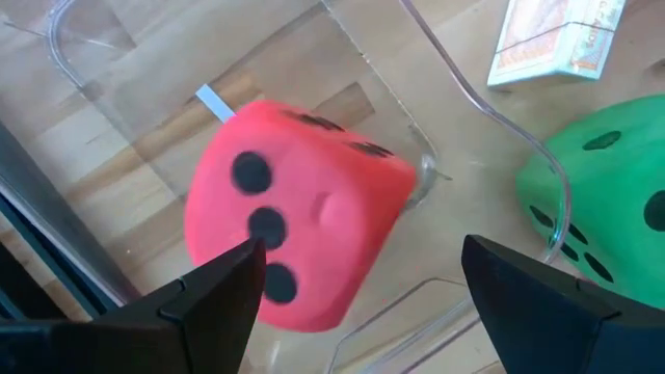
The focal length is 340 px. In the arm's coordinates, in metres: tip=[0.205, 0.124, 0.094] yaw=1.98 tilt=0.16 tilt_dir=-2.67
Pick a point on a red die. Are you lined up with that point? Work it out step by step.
Red die: at (296, 239)
Spot straight below the gripper: (362, 228)
Gap right in the picture ≈ -0.026 m
Gap up in the picture ≈ -0.005 m
Picture right, in the arm's axes = (cos(yaw), sin(yaw)) = (cos(1.98), sin(1.98)) = (-0.398, 0.917)
Picture up, in the arm's axes = (-sin(yaw), cos(yaw)) = (-0.917, -0.398)
Move = gap right · picture right + gap up · picture up = -0.026 · (-0.398, 0.917) + (-0.005) · (-0.917, -0.398) = (0.015, -0.022) m
Target = tip + move = (0.205, 0.124) + (0.015, -0.022) = (0.220, 0.102) m
Distance to move = √(0.015² + (-0.022)²) = 0.027 m
Lined up (within 0.02 m)? 0.027 ≥ 0.02, so no
